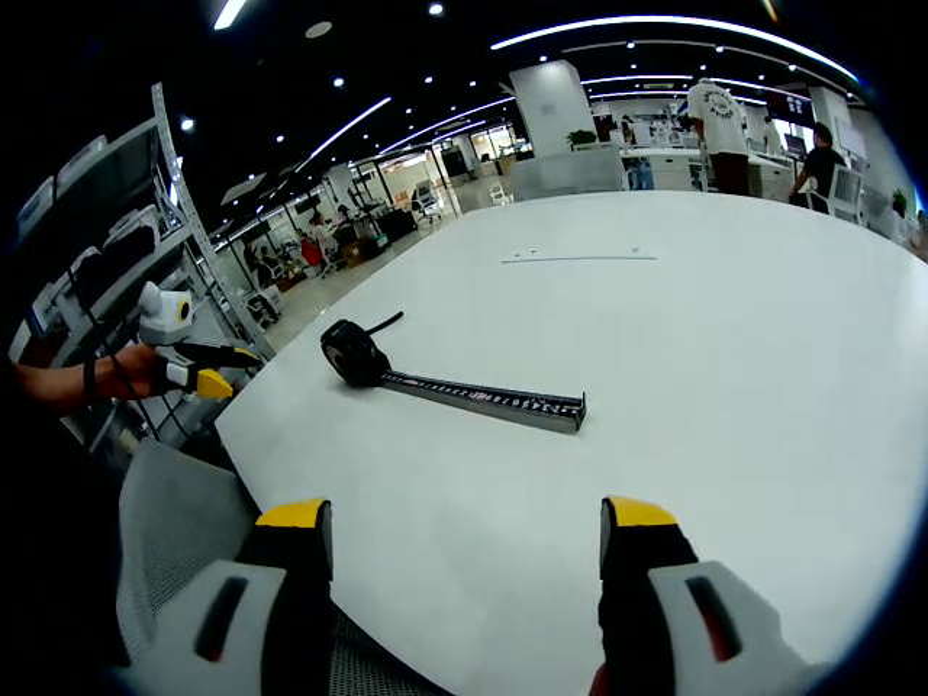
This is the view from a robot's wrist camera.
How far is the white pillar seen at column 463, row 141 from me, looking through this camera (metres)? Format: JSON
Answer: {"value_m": 5.147}
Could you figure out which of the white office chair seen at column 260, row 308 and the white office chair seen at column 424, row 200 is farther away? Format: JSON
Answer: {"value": "white office chair seen at column 424, row 200"}
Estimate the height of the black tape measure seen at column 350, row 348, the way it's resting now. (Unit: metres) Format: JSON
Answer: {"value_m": 0.075}
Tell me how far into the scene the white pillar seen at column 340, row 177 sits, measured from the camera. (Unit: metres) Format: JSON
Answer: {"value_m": 5.067}
